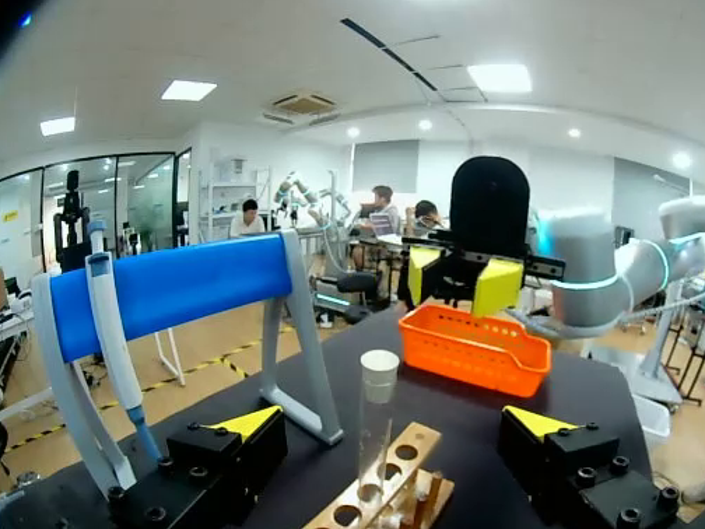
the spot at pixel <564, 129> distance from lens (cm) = 313.7
